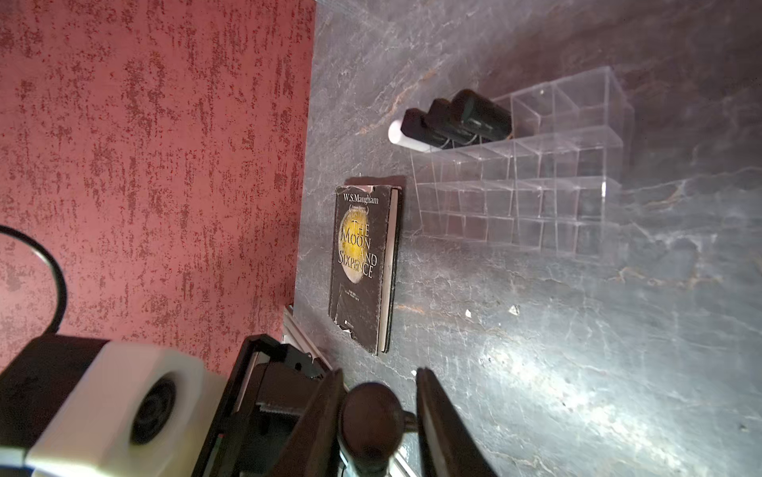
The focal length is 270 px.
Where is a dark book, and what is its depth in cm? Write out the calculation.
Pixel: (369, 206)
Edge pixels: (358, 342), (369, 185)
Size in the image = sqrt((369 - 358)^2 + (342 - 185)^2) = 157 px
Physical size: about 21.6 cm
Depth = focal length * physical size / size in the image = 270 * 21.6 / 157 = 37.1 cm
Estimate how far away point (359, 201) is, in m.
0.401
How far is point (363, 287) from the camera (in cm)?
39.2
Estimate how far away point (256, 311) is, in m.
0.671
